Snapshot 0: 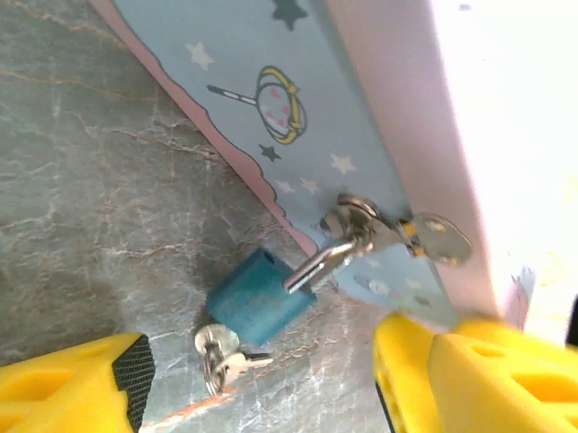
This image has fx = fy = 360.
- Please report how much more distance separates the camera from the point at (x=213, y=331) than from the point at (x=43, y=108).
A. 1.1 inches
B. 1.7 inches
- B. 1.7 inches
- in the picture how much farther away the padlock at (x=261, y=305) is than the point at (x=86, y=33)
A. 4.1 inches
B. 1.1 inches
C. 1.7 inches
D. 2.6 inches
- B. 1.1 inches
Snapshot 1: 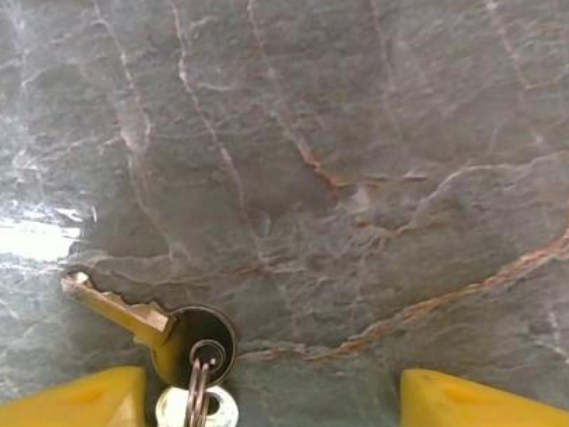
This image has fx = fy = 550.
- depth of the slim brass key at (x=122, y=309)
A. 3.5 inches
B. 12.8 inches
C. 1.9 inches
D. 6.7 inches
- A. 3.5 inches
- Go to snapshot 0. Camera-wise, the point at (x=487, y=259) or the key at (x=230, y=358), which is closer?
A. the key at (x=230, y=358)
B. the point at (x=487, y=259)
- B. the point at (x=487, y=259)
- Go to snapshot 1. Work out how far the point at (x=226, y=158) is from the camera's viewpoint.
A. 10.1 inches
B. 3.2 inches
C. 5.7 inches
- B. 3.2 inches
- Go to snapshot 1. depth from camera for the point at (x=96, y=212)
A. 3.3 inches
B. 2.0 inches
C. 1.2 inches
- A. 3.3 inches
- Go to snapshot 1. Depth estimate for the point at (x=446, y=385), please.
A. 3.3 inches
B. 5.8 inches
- A. 3.3 inches
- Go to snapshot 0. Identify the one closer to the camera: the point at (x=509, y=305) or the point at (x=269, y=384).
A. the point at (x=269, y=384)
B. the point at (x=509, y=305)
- B. the point at (x=509, y=305)
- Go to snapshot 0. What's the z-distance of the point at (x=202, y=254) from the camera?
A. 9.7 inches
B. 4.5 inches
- B. 4.5 inches
